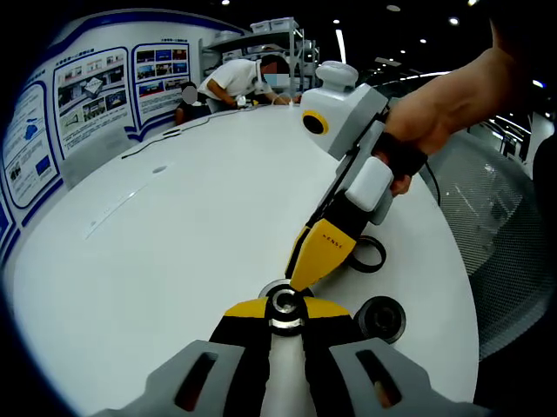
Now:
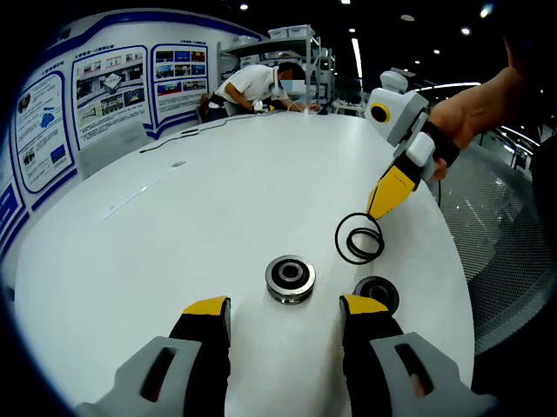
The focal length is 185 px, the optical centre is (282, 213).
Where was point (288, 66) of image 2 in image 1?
[271, 59]
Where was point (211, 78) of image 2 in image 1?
[193, 75]
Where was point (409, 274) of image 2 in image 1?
[412, 286]
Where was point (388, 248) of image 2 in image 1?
[390, 258]
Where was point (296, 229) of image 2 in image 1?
[288, 243]
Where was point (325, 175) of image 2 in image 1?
[315, 174]
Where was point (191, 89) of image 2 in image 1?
[173, 88]
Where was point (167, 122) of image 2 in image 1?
[150, 123]
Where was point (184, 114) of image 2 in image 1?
[167, 114]
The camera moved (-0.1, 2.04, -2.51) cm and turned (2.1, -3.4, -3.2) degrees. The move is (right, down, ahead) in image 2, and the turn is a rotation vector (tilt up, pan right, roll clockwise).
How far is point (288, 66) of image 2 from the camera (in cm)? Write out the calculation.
Same point in image 1: (271, 59)
Lens distortion: too large to triangulate
Depth by eye ≈ 117.2 cm
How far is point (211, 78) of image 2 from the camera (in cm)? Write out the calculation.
Same point in image 1: (193, 75)
Lens distortion: too large to triangulate
Depth by eye ≈ 205.0 cm
